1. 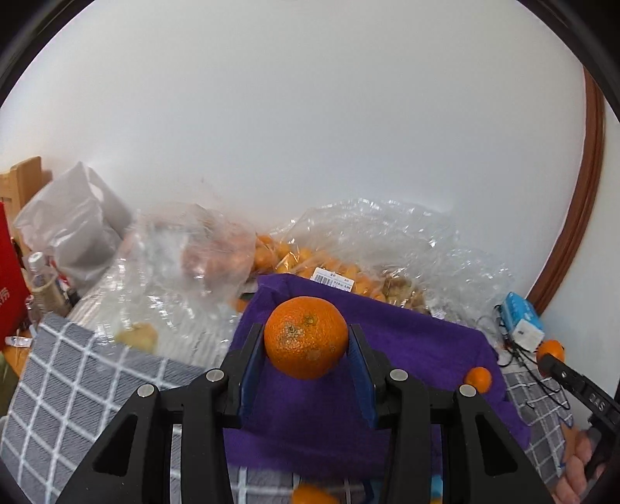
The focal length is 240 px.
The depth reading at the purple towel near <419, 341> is 11.7 in.
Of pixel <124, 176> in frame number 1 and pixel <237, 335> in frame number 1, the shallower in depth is pixel <237, 335> in frame number 1.
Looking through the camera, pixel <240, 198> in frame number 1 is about 15.1 in away.
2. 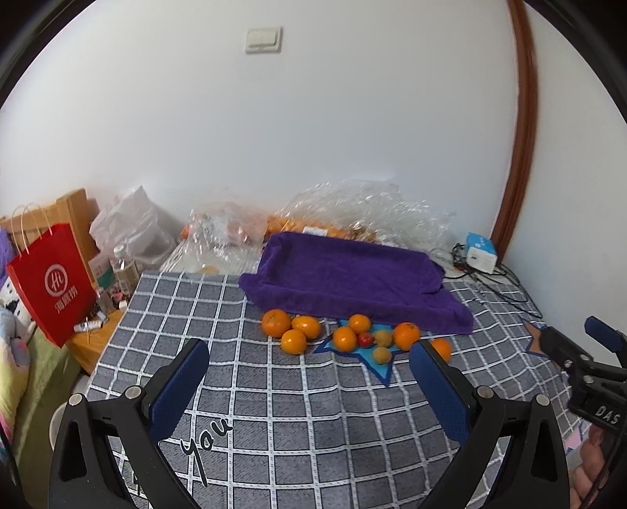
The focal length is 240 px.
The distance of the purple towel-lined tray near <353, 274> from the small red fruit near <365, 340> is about 6.9 in.
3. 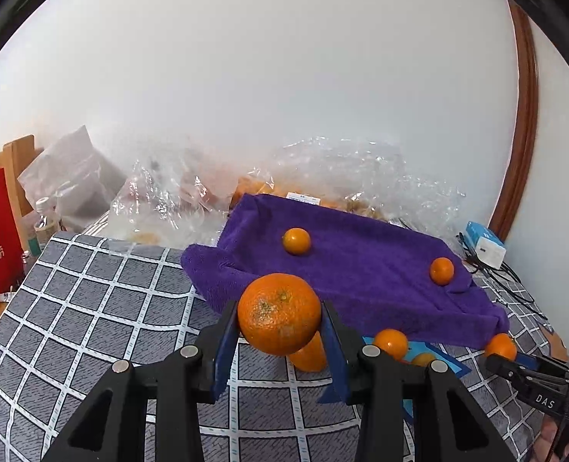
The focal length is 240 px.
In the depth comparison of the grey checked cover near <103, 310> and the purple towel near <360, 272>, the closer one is the grey checked cover.
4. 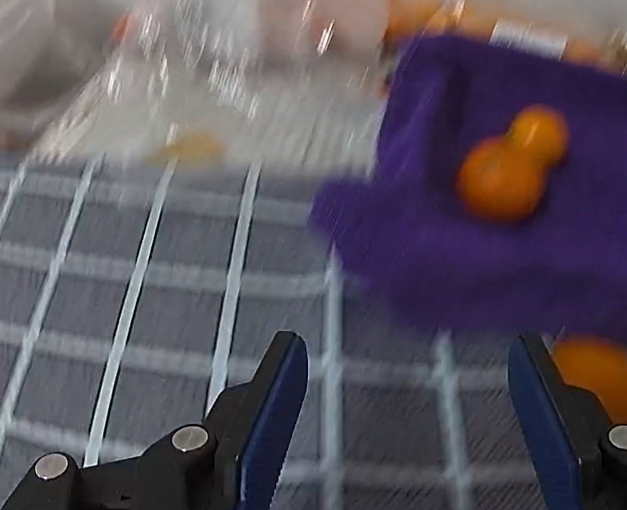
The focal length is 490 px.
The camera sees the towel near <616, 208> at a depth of 9.0 in.
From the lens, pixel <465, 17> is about 12.9 in away.
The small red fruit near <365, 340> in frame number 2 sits 12.6 in from the camera.
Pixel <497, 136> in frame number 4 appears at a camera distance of 10.5 in.
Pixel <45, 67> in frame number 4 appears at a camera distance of 15.5 in.
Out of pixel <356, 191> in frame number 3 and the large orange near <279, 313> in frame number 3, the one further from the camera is pixel <356, 191> in frame number 3.
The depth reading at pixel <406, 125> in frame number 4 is 8.9 in.
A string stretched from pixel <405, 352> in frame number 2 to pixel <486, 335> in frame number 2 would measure 7.3 in.
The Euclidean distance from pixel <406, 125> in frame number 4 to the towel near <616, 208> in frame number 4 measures 5.0 in.
